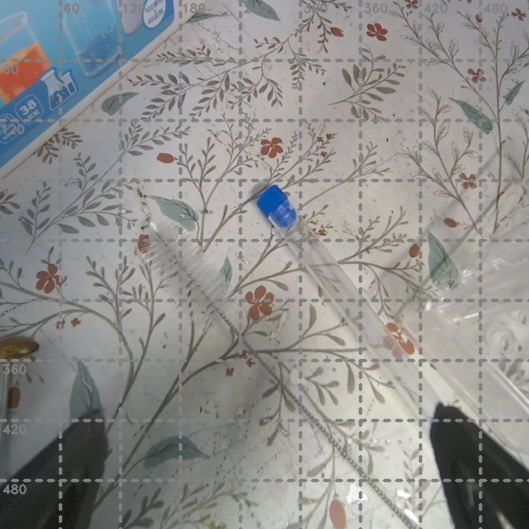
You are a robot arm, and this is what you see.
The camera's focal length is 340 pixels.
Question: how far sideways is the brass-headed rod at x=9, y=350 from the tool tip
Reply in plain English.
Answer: Approximately 11.4 cm left.

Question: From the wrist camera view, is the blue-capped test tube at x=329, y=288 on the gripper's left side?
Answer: No.

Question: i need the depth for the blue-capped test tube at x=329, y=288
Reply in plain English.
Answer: 17.8 cm or so.

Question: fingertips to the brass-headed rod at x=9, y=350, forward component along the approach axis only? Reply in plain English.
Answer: 5.2 cm.

